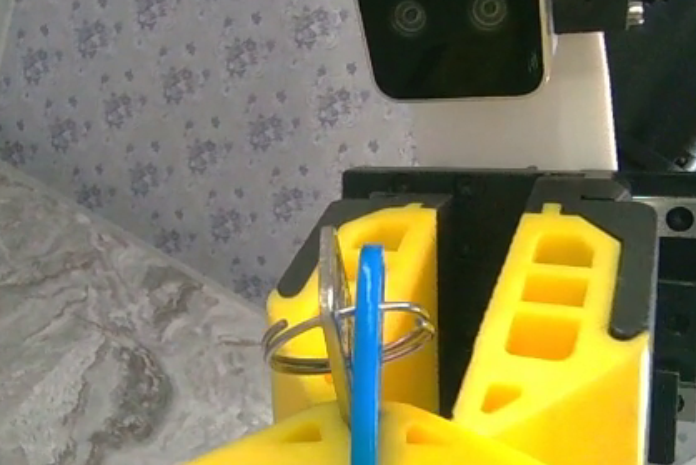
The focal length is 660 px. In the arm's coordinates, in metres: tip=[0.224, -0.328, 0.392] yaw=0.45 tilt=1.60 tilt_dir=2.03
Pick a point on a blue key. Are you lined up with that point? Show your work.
Blue key: at (365, 335)
Going straight down, the gripper lands: below the image
Error right in the image ≈ -0.012 m
Error up in the image ≈ -0.016 m (as if seen from straight overhead; perspective puts the point's pixel above the landing spot)
Image right, in the arm's axes = (cos(yaw), sin(yaw)) = (cos(0.45), sin(0.45)) = (0.900, 0.435)
Image up, in the arm's axes = (-sin(yaw), cos(yaw)) = (-0.435, 0.900)
Move = error right × image right + error up × image up = -0.012 × (0.900, 0.435) + (-0.016) × (-0.435, 0.900) = (-0.004, -0.020) m
Goal = tip + move = (0.224, -0.328) + (-0.004, -0.020) = (0.220, -0.348) m
Distance to move = √((-0.004)² + (-0.020)²) = 0.02040 m
Lined up (within 0.02 m)? 0.02040 ≥ 0.02, so no
